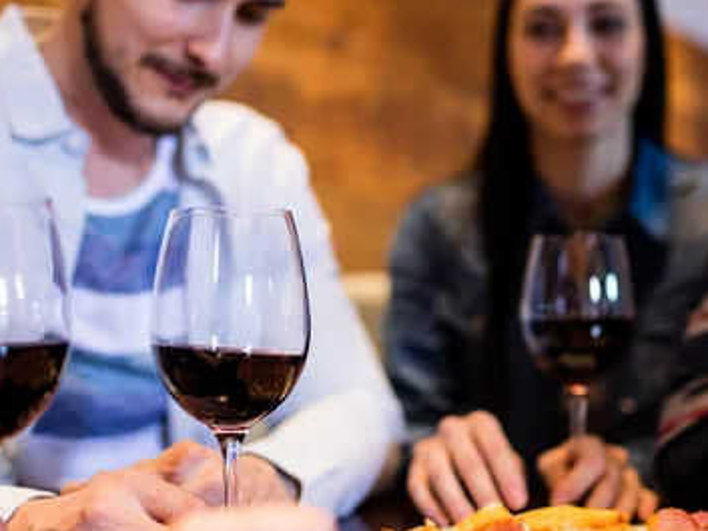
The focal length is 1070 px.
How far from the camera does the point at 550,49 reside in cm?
216

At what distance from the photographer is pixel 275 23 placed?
281 cm

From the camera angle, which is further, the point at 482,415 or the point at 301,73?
the point at 301,73

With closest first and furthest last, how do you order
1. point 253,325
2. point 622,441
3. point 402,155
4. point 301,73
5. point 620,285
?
point 253,325, point 620,285, point 622,441, point 301,73, point 402,155

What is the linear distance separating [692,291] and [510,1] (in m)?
0.76

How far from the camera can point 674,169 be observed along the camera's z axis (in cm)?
221

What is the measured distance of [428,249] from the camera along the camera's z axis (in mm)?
2242

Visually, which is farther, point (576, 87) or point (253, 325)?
point (576, 87)

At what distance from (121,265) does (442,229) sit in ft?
2.94

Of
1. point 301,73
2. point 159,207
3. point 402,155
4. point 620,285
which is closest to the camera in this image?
point 620,285

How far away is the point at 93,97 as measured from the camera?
5.29 feet

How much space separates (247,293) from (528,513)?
1.17 ft

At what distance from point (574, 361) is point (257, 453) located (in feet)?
1.28

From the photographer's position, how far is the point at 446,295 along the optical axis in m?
2.20

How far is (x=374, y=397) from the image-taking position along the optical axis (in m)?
1.52

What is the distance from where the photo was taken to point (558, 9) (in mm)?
2157

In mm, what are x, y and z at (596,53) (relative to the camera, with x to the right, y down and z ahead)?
(490, -430, 2135)

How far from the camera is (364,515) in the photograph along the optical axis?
122 centimetres

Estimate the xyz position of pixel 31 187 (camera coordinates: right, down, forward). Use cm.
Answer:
(-44, -11, 148)

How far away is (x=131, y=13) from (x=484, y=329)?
0.96 meters

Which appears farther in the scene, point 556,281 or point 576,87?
point 576,87

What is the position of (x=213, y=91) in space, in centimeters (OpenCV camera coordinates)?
(-20, -25, 156)

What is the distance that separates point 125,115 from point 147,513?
2.67 feet
